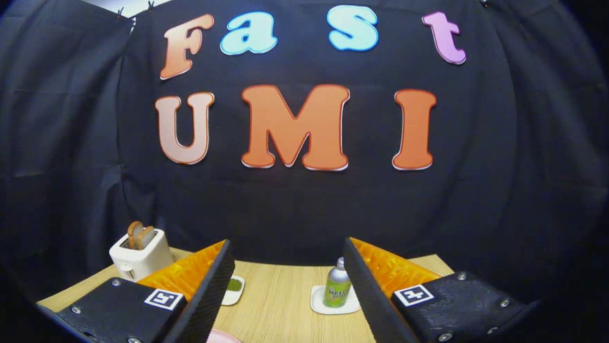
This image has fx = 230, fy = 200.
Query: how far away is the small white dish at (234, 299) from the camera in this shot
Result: 49.5cm
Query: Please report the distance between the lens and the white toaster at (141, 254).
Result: 42.0cm
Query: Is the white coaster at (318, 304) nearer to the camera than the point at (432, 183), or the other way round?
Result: the white coaster at (318, 304)
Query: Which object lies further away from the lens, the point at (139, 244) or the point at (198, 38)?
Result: the point at (198, 38)
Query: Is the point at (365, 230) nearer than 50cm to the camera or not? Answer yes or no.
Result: no
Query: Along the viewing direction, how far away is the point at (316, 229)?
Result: 77.8cm
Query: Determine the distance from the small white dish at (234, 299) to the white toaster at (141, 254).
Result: 27.5cm
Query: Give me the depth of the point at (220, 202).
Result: 81.1cm
